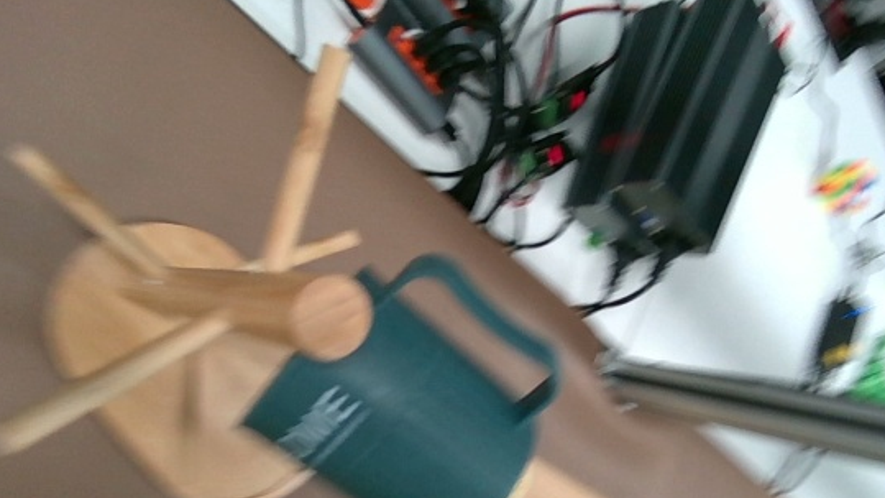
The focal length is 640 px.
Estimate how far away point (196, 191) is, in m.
0.427
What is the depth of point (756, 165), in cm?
88.1
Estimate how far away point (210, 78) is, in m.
0.425
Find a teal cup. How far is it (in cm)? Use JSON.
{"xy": [403, 423], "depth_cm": 20.7}
